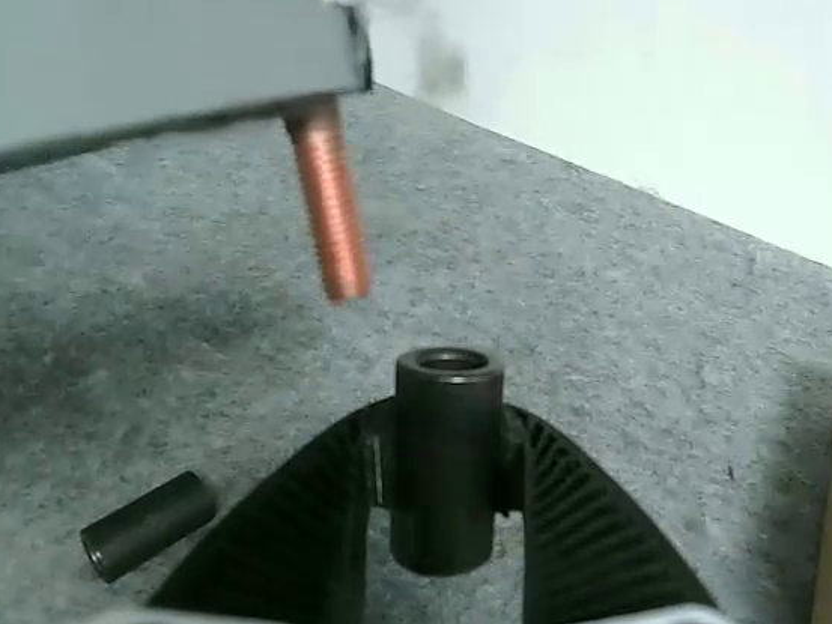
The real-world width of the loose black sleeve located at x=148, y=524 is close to 1.7 centimetres.
